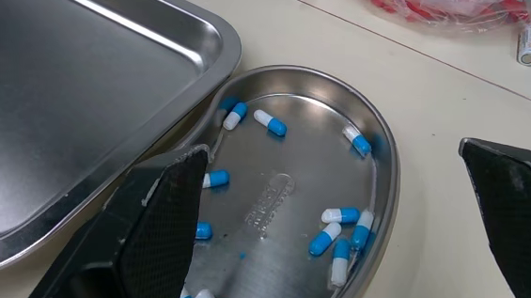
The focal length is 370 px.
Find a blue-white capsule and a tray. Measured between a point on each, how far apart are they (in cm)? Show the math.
Blue-white capsule: at (324, 238), depth ≈ 17.9 cm
Tray: at (259, 271), depth ≈ 16.7 cm
Offset in the image plane ≈ 3.2 cm
Depth offset = 17.9 − 16.7 = 1.2 cm
Distance = √(offset in the image plane² + depth offset²) = √(3.2² + 1.2²) = 3.4 cm
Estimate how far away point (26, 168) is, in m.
0.186
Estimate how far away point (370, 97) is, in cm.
25.7
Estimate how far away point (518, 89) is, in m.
0.290
